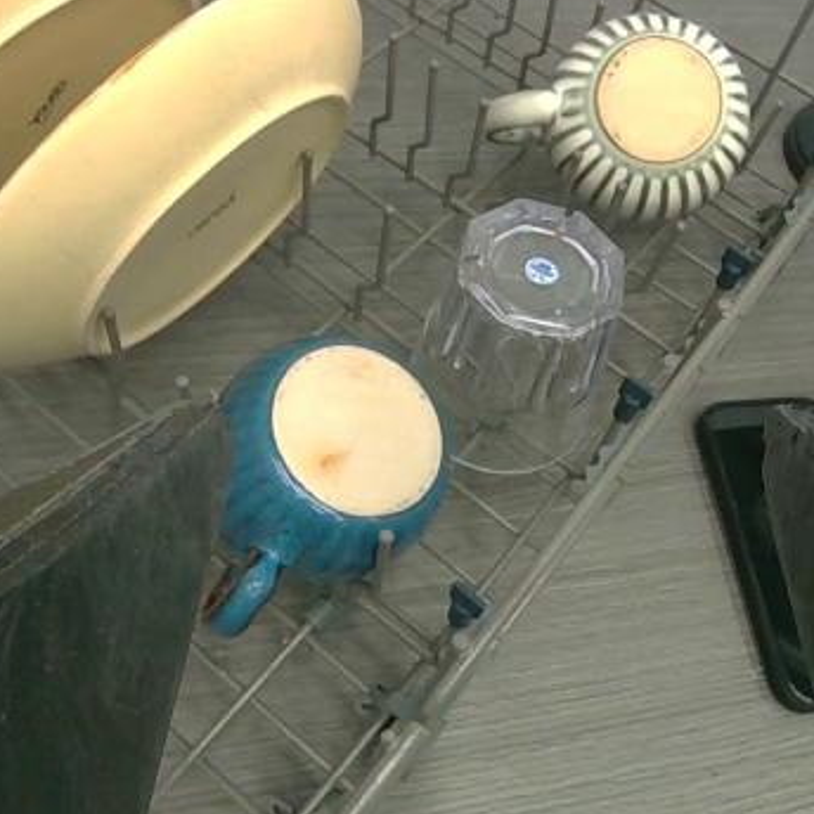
The along-axis distance from the fingertips to the blue round sticker works out to 0.151 metres.
To line up with the blue round sticker, the gripper must shift right.
The straight-line distance between the gripper tips and the blue mug is 0.165 metres.
